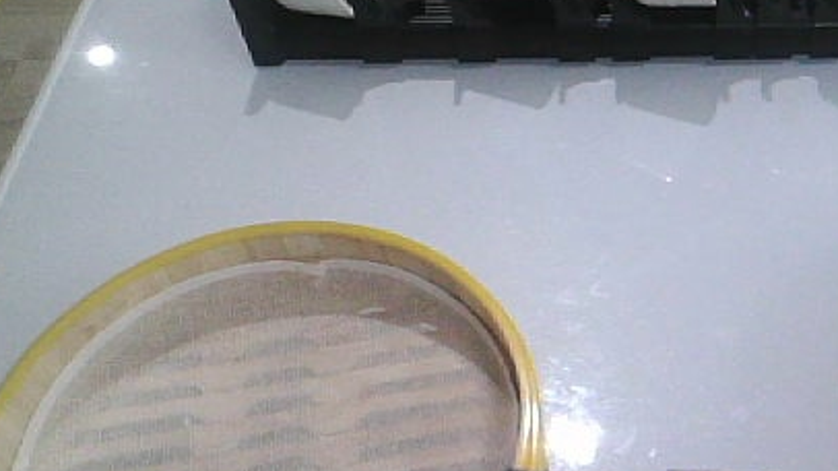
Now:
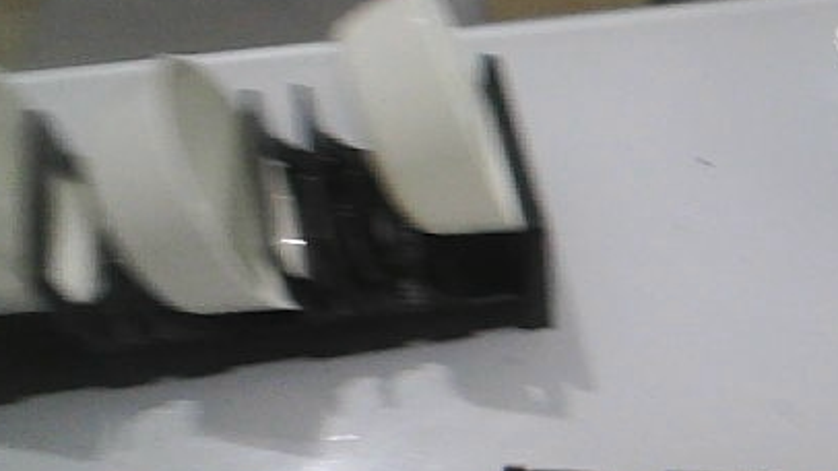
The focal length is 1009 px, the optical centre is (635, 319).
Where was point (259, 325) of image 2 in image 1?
[678, 22]
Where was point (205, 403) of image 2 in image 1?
[629, 83]
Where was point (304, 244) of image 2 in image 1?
out of view
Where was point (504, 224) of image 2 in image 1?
out of view
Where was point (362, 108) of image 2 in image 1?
out of view
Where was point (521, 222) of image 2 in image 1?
out of view
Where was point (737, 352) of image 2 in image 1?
out of view
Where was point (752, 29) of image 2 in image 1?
out of view
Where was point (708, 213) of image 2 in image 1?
out of view
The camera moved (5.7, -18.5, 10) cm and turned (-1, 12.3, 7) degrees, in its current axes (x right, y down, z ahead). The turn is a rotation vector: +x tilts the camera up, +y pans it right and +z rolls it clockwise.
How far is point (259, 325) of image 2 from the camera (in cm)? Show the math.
Same point in image 1: (678, 22)
Lens distortion: small
With the camera's turn undone = (678, 22) rotated by (1, -12.3, -7) degrees = (421, 8)
Shift in y = 8 - 325 = -317 px
Pixels from centre = 8 - 319 = -311 px
Depth = (focal length * move down - pixels from centre * move ahead) / shift = (1009 * (-18.5) - (-311) * 10) / (-317) = (-18666.5 - (-3110)) / (-317) = -15556.5 / (-317) = 49.1 cm
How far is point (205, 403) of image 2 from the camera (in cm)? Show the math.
Same point in image 1: (629, 83)
Lens distortion: small
With the camera's turn undone = (629, 83) rotated by (1, -12.3, -7) degrees = (378, 74)
Shift in y = 74 - 403 = -329 px
Pixels from centre = 74 - 319 = -245 px
Depth = (focal length * move down - pixels from centre * move ahead) / shift = (1009 * (-18.5) - (-245) * 10) / (-329) = (-18666.5 - (-2450)) / (-329) = -16216.5 / (-329) = 49.3 cm
